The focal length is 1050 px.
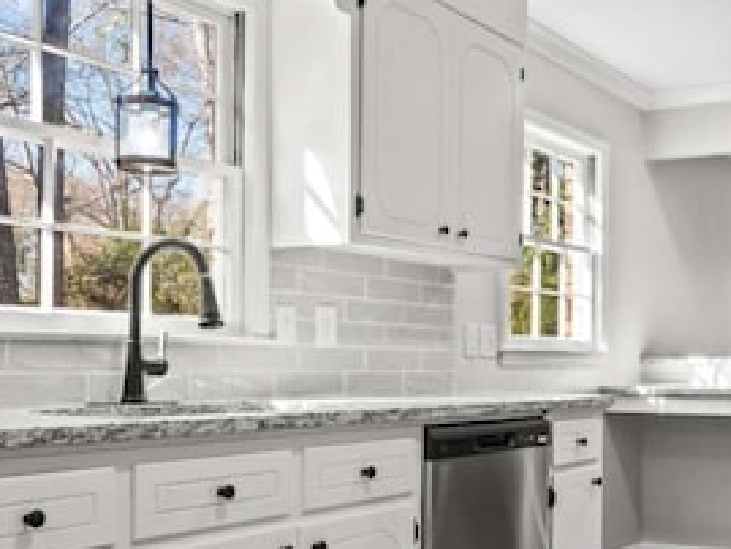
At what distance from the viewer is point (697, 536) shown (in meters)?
5.03

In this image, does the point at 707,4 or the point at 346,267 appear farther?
the point at 707,4

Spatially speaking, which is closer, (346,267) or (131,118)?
(131,118)

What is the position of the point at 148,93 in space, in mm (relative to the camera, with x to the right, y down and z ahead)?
(-489, -413, 2658)

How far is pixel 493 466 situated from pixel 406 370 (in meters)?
0.82

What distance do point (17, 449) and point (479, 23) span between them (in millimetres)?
2293

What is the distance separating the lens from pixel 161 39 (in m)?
3.09

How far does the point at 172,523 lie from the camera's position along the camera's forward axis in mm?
2035

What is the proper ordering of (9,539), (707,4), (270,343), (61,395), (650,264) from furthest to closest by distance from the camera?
(650,264), (707,4), (270,343), (61,395), (9,539)

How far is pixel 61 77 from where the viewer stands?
2.79m

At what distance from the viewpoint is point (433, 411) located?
2655 mm

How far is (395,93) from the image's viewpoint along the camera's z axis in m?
3.19

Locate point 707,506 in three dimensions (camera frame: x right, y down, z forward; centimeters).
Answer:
(170, 116, 501)

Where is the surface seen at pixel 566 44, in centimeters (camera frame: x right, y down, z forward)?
(88, -100, 464)

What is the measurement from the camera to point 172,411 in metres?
2.43

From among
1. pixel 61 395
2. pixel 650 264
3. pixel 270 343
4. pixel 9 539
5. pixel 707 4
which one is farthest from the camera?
pixel 650 264

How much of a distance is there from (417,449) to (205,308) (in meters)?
0.62

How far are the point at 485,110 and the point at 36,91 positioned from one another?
1424mm

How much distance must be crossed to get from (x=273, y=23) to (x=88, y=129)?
71 centimetres

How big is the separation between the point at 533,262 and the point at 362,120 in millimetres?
1777

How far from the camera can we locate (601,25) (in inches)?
174

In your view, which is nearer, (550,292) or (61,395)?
(61,395)

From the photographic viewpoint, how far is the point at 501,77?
3.65 metres
